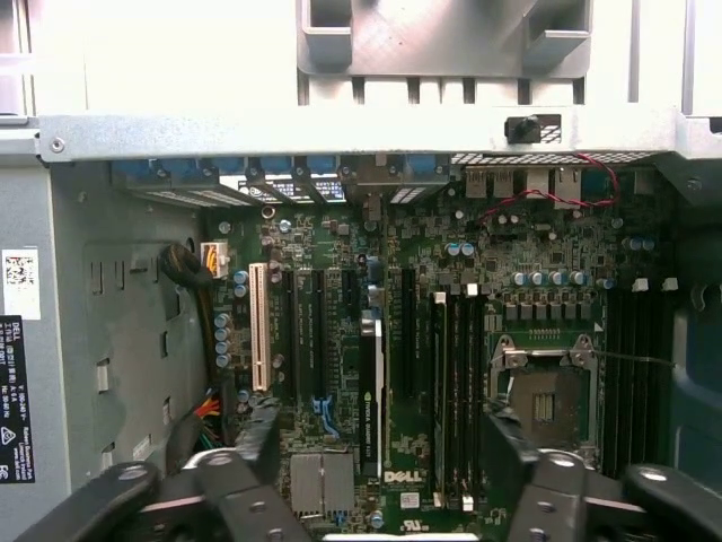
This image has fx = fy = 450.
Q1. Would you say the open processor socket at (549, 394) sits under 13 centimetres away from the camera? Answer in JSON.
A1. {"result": false}

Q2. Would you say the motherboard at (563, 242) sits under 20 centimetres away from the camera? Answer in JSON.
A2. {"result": false}

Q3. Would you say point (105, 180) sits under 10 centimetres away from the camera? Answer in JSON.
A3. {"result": false}

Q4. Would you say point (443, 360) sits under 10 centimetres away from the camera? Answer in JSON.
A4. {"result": false}

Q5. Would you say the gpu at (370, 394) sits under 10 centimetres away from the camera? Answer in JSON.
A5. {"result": false}

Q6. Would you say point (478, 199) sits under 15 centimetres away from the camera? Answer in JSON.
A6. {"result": false}

